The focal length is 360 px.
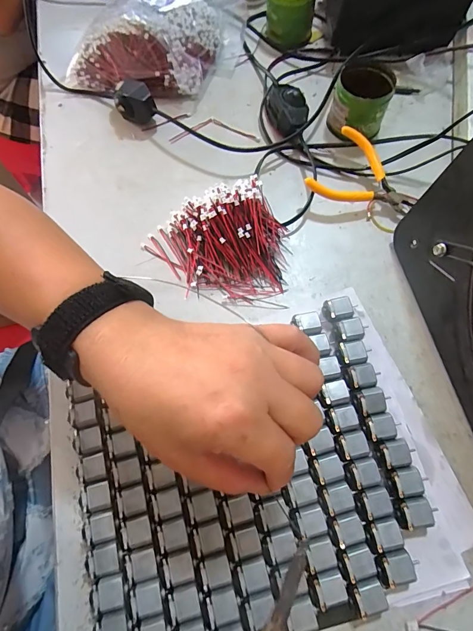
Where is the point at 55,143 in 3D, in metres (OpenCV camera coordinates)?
(-0.202, -0.192, 0.402)

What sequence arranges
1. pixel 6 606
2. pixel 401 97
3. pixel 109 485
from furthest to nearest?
pixel 401 97
pixel 6 606
pixel 109 485

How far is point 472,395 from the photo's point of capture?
0.274 meters

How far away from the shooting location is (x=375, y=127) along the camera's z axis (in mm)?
375

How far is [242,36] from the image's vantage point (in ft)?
1.497

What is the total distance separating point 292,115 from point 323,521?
371mm

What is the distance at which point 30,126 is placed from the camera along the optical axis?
2.310ft

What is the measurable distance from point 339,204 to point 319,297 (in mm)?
103

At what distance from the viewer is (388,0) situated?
1.267 feet

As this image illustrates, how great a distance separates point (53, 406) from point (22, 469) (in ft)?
0.387

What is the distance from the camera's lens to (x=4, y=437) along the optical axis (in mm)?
359

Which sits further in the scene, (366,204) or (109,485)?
(366,204)

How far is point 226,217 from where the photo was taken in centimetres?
32.0

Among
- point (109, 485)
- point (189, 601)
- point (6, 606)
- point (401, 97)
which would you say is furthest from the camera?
point (401, 97)

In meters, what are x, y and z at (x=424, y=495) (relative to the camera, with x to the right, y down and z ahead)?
(0.133, 0.127, 0.255)

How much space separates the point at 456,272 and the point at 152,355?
0.232 metres

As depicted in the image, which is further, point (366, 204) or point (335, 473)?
point (366, 204)

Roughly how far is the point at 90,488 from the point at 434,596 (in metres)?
0.245

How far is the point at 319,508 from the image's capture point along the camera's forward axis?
0.251 metres

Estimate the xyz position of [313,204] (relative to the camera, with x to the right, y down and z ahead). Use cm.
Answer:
(7.6, -10.9, 35.7)

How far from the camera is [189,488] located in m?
0.254

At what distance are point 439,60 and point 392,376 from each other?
1.281 feet

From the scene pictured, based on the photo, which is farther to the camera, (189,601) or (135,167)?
(135,167)
